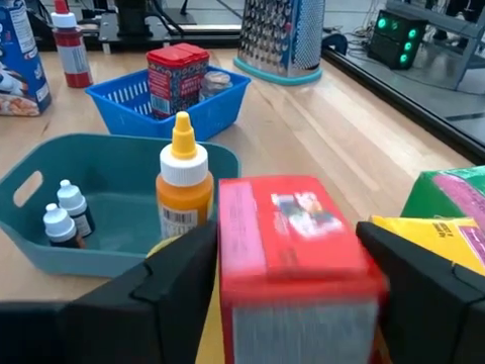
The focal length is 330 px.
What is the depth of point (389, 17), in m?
3.384
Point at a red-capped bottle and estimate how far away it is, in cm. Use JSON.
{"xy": [69, 36], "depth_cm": 42.9}
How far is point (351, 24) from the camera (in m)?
4.325
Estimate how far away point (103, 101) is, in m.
0.324
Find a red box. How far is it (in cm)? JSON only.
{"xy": [304, 281], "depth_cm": 8.5}
